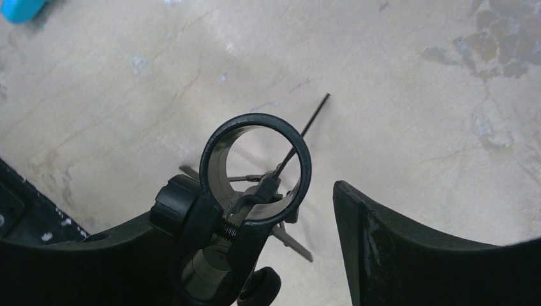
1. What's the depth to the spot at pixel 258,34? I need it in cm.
Close to 25.3 centimetres.
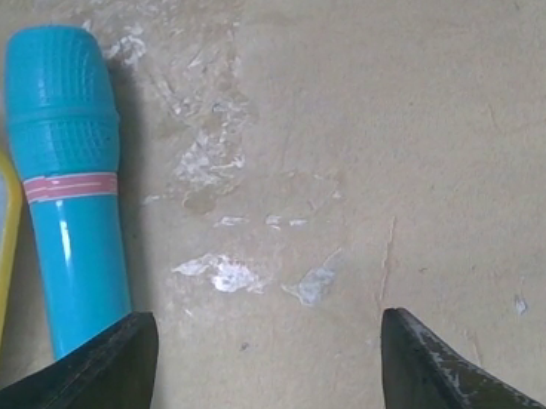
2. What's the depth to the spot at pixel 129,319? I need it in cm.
Close to 13.3 centimetres.
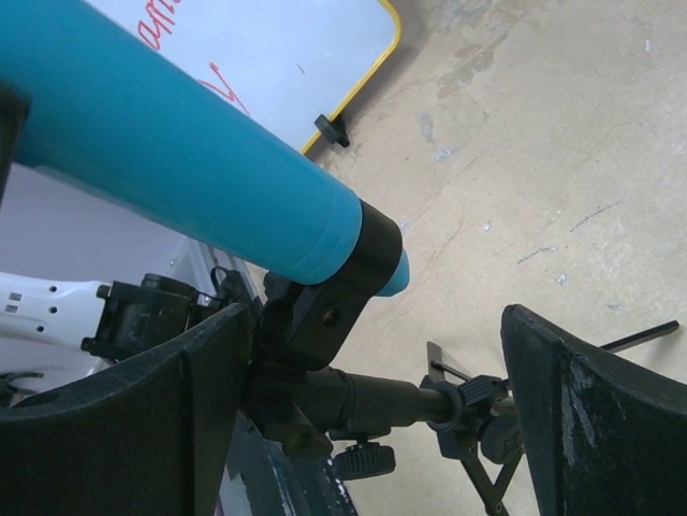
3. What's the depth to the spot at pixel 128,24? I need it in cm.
Close to 49.7 centimetres.
